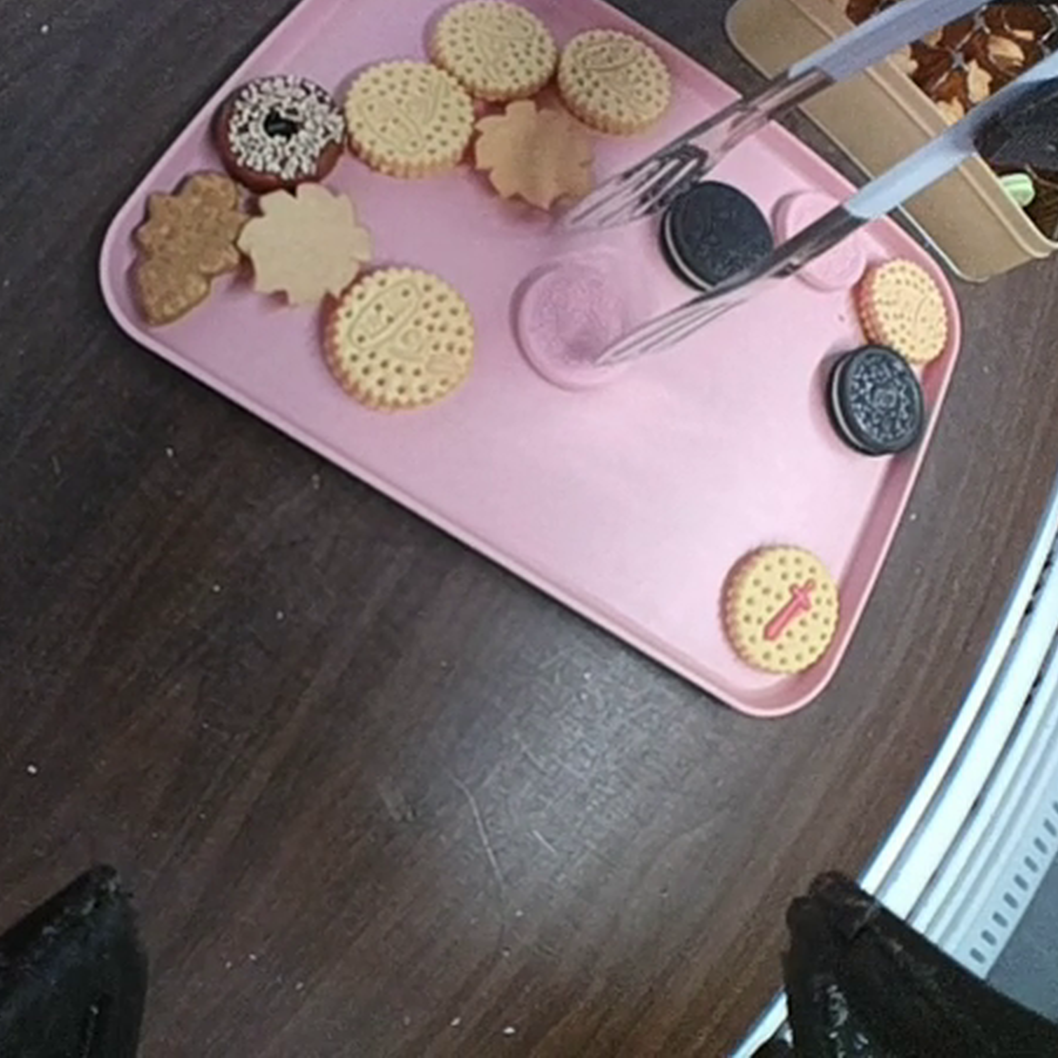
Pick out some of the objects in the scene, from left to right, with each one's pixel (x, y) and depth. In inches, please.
- brown gingerbread cookie: [186, 240], 9.4 in
- chocolate sprinkled donut: [273, 132], 9.5 in
- round beige cookie: [308, 245], 9.7 in
- round beige cookie: [399, 338], 9.9 in
- round beige cookie: [404, 118], 10.1 in
- round beige cookie: [500, 52], 10.5 in
- brown gingerbread cookie: [536, 156], 10.4 in
- pink round cookie: [568, 310], 10.6 in
- round beige cookie: [611, 80], 10.8 in
- black sandwich cookie: [711, 231], 10.9 in
- round beige cookie: [780, 604], 10.9 in
- pink round cookie: [841, 268], 11.6 in
- black sandwich cookie: [873, 392], 11.3 in
- round beige cookie: [901, 308], 11.6 in

